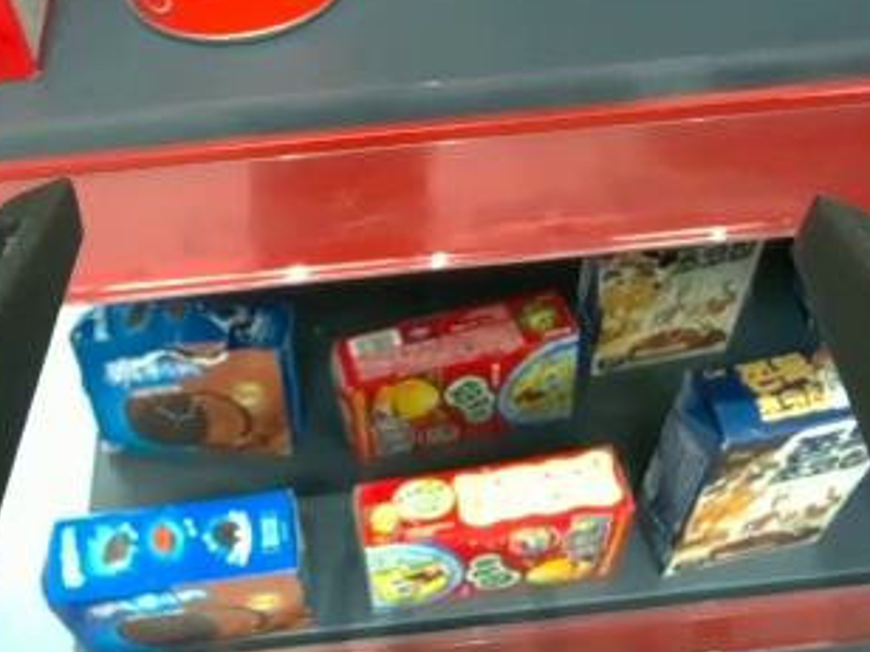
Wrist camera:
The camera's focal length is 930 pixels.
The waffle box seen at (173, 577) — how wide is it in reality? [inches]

5.3

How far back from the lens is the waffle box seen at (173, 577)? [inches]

19.8

